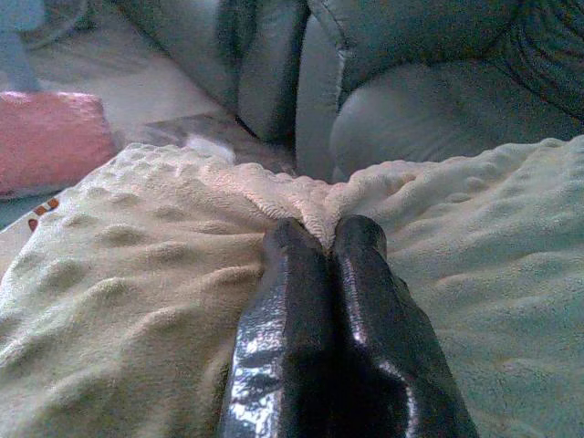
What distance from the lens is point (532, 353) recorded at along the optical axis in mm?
84

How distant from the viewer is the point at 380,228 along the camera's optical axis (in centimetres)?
9.0

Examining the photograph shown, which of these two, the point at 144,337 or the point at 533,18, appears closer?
the point at 144,337

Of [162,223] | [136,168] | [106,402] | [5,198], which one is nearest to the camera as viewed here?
[106,402]

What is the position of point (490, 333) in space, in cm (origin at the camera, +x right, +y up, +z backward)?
(4.6, -2.7, -8.8)

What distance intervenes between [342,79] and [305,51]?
159 mm

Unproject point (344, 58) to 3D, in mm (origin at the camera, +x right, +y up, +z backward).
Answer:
(89, 301, -697)

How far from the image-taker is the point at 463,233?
11.3 centimetres

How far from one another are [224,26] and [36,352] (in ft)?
3.504

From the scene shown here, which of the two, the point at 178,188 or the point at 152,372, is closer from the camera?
the point at 152,372

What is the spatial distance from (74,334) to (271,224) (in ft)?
0.195

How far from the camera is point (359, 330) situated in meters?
0.060

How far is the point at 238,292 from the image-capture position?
0.094 metres

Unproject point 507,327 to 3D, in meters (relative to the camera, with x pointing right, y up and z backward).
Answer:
(0.050, -0.026, -0.089)

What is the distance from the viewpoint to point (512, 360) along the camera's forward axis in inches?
3.27

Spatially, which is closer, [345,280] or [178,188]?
[345,280]

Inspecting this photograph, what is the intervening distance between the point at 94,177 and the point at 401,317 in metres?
0.154

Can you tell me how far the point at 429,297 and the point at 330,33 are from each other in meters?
0.708

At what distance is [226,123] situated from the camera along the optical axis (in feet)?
4.174

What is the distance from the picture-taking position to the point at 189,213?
0.126m

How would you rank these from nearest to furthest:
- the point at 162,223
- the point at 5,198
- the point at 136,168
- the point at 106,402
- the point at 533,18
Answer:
the point at 106,402 → the point at 162,223 → the point at 136,168 → the point at 5,198 → the point at 533,18

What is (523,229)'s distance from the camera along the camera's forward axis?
10.9 cm
